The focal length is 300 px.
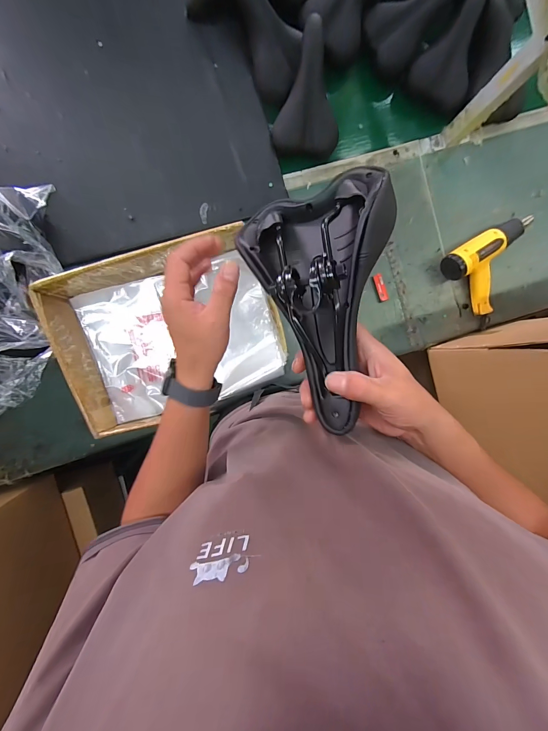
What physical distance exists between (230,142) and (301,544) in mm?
865

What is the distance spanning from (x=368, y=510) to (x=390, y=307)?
0.698 m

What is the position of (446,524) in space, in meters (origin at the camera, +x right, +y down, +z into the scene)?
(0.129, 0.119, 0.226)

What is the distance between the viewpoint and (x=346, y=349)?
0.297 metres

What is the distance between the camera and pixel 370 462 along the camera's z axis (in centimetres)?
29.4

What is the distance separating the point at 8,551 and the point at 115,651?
763mm

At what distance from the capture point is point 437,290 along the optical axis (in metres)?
0.849

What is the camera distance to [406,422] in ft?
0.997

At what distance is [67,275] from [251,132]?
558 mm

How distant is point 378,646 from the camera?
157 mm

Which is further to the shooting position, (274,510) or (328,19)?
(328,19)

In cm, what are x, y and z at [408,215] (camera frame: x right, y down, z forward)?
(37.0, -41.3, 83.0)

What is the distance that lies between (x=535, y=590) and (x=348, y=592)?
114 mm

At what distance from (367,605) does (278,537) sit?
0.239 ft

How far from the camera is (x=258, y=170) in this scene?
2.491 ft

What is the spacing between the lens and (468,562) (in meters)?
0.195

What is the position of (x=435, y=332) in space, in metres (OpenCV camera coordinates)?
(0.453, -0.092, 0.847)

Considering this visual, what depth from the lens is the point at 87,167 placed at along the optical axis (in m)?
0.707

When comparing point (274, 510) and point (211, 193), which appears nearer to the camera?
point (274, 510)

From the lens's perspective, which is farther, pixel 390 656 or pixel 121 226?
pixel 121 226

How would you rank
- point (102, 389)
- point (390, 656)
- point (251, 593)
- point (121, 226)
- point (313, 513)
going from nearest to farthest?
point (390, 656) < point (251, 593) < point (313, 513) < point (102, 389) < point (121, 226)

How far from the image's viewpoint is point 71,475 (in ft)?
2.985

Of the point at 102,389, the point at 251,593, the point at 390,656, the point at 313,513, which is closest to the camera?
the point at 390,656
